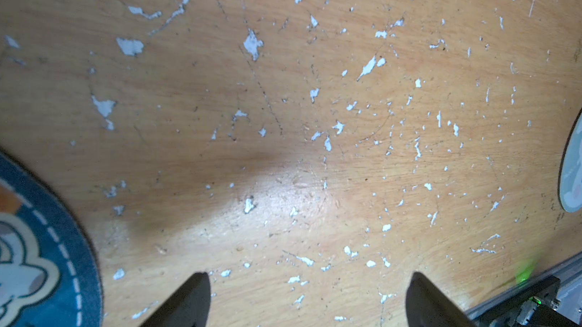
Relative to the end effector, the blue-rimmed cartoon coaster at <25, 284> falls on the left.
